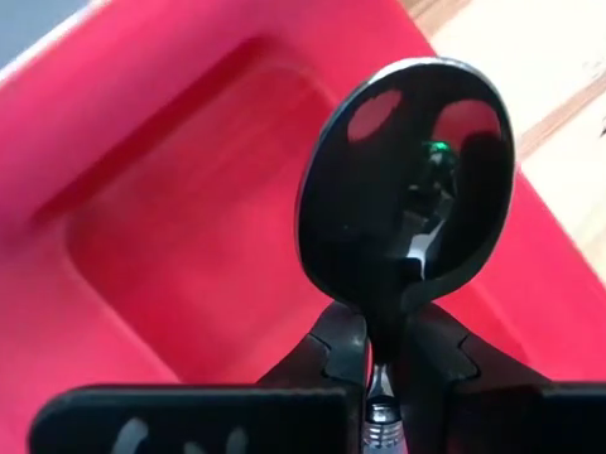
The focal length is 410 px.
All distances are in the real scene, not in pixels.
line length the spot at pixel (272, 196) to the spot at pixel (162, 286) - 50 millimeters
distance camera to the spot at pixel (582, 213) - 153 millimeters
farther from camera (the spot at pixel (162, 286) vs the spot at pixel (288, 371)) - the spot at pixel (162, 286)
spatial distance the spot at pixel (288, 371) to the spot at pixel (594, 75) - 167 millimeters
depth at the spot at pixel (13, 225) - 128 millimeters
